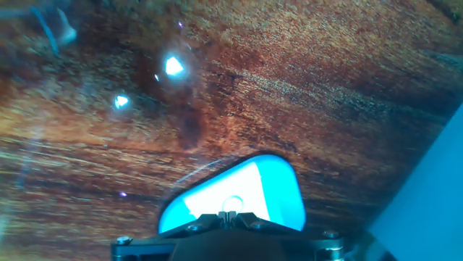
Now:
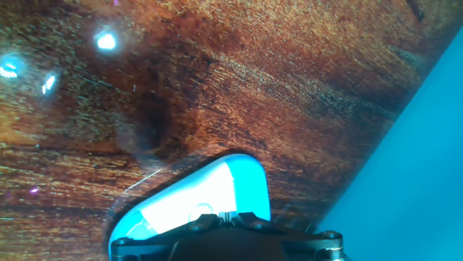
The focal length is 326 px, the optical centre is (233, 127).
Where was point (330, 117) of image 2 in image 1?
[362, 121]
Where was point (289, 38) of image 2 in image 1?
[306, 52]
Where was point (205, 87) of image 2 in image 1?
[232, 98]
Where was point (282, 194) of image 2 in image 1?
[319, 195]
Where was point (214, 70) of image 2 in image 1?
[239, 84]
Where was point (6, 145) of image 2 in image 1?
[85, 145]
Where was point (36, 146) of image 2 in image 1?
[105, 145]
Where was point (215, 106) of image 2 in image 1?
[242, 113]
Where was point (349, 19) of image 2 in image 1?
[368, 30]
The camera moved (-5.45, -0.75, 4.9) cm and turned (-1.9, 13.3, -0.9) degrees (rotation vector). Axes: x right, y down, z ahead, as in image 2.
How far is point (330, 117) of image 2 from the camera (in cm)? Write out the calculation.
Match in image 1: (362, 121)
Lens distortion: small
Without the rotation = (362, 121) rotated by (1.9, -13.3, 0.9) degrees = (281, 112)
Disparity in x = 281 − 330 = -49 px
Pixels from centre = 281 − 233 = 48 px
Depth = (focal length × move right − pixels from centre × move ahead) ÷ disparity = (326 × (-5.45) − 48 × 4.9) ÷ (-49) = (-1776.7 − 235.2) ÷ (-49) = -2011.9 ÷ (-49) = 41.1 cm
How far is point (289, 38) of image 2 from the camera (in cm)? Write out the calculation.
Match in image 1: (306, 52)
Lens distortion: small
Without the rotation = (306, 52) rotated by (1.9, -13.3, 0.9) degrees = (231, 43)
Disparity in x = 231 − 289 = -58 px
Pixels from centre = 231 − 233 = -2 px
Depth = (focal length × move right − pixels from centre × move ahead) ÷ disparity = (326 × (-5.45) − (-2) × 4.9) ÷ (-58) = (-1776.7 − (-9.8)) ÷ (-58) = -1766.9 ÷ (-58) = 30.5 cm
